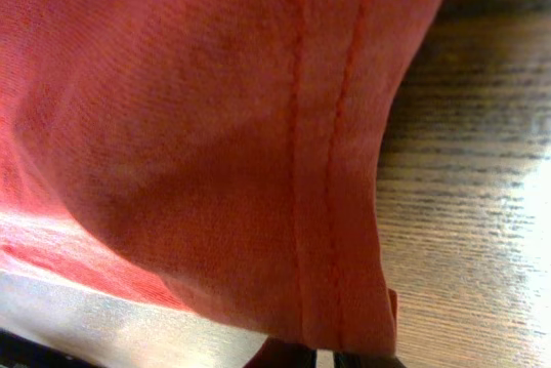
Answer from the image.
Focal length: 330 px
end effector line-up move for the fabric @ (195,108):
0.021 m left, then 0.060 m up
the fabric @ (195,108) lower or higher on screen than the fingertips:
higher
